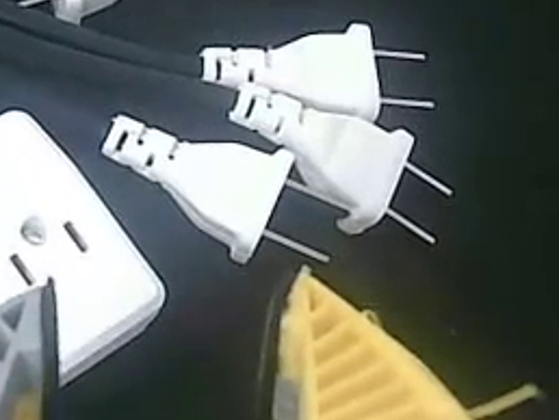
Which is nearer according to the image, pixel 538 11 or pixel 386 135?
pixel 386 135

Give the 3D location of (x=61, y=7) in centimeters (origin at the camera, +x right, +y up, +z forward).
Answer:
(-4.7, 4.4, 20.8)

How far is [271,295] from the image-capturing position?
205 mm

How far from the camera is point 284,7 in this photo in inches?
9.19

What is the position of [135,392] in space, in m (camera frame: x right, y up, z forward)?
(-0.028, -0.035, 0.190)

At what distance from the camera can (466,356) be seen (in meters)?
0.213

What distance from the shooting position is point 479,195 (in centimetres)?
22.8

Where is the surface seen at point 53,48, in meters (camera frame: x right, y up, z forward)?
(-0.046, 0.033, 0.195)

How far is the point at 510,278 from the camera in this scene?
8.76 inches

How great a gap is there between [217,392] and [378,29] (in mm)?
97

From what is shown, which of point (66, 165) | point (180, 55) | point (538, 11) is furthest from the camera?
point (538, 11)

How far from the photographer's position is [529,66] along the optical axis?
246mm

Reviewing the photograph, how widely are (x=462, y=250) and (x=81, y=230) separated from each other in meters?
0.087

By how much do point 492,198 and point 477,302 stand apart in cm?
2.5

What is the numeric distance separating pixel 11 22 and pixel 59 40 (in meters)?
0.010

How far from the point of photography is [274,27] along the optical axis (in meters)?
0.230

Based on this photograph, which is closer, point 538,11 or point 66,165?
point 66,165

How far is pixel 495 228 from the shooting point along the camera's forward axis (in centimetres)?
22.6

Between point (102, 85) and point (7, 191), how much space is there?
0.117ft

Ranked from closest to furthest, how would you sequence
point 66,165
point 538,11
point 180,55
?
point 66,165 < point 180,55 < point 538,11

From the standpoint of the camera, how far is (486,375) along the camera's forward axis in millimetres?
212
